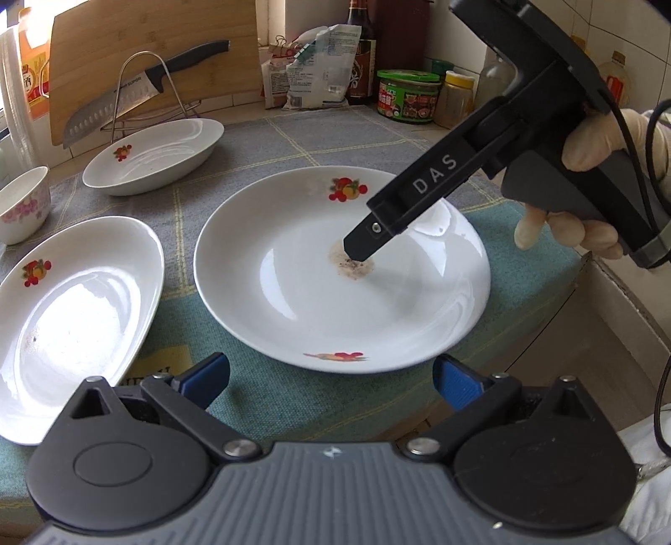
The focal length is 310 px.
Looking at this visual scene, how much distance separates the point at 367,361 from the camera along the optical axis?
0.464ft

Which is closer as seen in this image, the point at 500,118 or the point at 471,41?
the point at 500,118

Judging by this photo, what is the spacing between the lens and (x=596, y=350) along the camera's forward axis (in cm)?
31.6

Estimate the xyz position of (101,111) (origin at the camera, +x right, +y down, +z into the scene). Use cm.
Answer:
(-34.5, -25.5, 31.9)

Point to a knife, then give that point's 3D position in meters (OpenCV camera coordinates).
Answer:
[143, 97], at (-0.278, -0.273, 0.338)

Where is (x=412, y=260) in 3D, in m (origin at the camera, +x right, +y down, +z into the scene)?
(0.056, -0.015, 0.212)

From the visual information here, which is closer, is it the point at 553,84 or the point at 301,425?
the point at 553,84

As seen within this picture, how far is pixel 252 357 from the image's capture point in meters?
0.165

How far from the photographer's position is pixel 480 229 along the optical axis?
255 millimetres

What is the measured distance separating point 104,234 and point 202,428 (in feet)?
0.695

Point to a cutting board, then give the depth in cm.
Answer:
[168,50], 32.3 cm

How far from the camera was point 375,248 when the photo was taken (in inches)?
7.07

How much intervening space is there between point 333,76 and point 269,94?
11.5 cm

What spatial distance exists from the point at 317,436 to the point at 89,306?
179mm

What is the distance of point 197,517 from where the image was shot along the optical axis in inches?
1.49

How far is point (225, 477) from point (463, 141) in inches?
5.35

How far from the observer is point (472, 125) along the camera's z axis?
108 mm

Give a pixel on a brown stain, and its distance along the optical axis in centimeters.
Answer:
(358, 268), 20.8 centimeters

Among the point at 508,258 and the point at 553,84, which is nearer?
the point at 553,84

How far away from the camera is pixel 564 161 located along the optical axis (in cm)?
11.5
